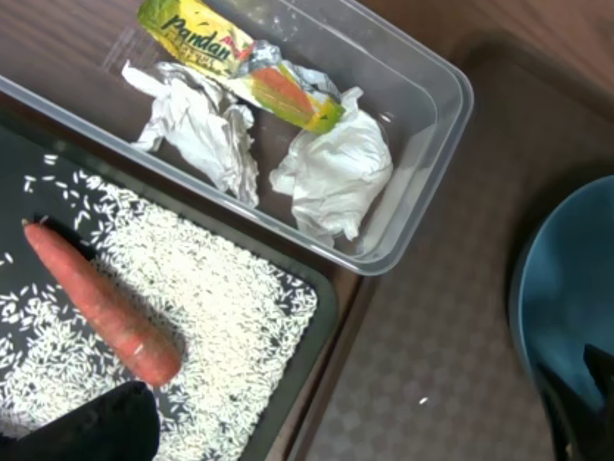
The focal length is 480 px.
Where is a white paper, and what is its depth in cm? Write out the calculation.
Location: (200, 118)
Edges: (181, 154), (217, 83)
Size in the image = √((217 - 181)² + (154 - 83)²) = 80 px
True size ≈ 5.3 cm
Distance = focal length × true size / size in the image = 480 × 5.3 / 80 = 31.8 cm
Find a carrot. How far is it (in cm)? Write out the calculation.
Location: (145, 348)
Edges: (23, 229), (171, 377)
Size in the image = √((171 - 23)² + (377 - 229)²) = 209 px
True size ≈ 12.8 cm
Distance = focal length × true size / size in the image = 480 × 12.8 / 209 = 29.4 cm
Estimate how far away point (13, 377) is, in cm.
29.4
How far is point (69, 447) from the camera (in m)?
0.072
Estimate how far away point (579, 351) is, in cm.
39.0
